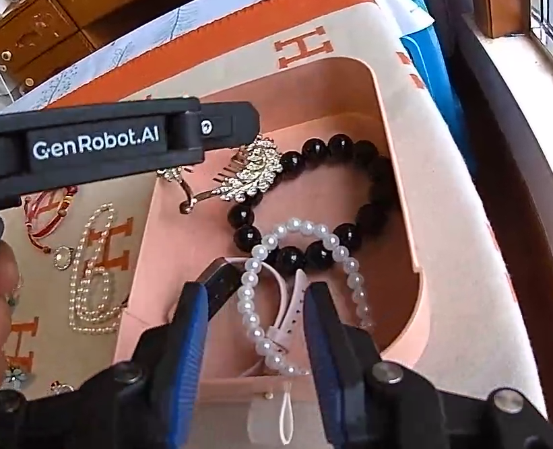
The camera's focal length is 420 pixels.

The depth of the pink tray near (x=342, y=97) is 10 inches.
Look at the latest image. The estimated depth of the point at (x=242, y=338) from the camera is 8 inches.
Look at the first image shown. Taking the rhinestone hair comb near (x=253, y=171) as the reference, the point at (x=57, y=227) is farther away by 4 inches.
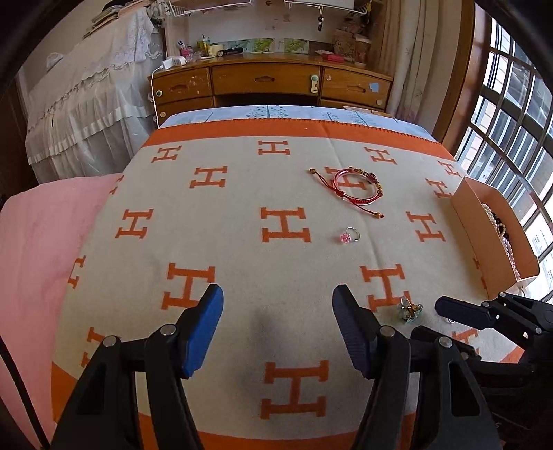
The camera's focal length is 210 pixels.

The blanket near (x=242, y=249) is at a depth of 8 inches.
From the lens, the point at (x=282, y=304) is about 6 inches away.
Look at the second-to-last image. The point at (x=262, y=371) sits 7 inches from the camera.
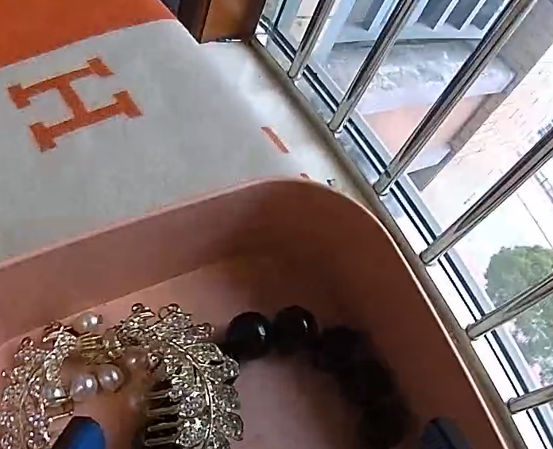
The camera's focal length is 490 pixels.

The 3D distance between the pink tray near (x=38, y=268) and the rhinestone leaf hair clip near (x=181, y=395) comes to 2 inches.
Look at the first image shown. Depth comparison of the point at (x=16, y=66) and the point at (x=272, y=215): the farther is the point at (x=16, y=66).
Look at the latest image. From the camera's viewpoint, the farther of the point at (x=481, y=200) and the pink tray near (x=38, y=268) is the point at (x=481, y=200).
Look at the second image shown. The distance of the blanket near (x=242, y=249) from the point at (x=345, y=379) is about 6 inches.
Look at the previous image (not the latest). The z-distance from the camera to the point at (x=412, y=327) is 6 inches.
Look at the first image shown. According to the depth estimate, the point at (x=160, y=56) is 16 inches from the camera.
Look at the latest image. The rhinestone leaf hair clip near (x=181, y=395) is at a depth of 5 inches.
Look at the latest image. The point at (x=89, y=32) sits 9 inches from the camera.
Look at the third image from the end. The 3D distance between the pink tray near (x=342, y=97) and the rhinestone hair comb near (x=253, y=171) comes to 3 inches.
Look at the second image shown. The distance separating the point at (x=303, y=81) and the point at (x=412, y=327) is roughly 39 inches.
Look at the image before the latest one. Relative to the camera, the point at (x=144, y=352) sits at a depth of 2 inches.
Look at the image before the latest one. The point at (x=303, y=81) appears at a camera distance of 30 inches.
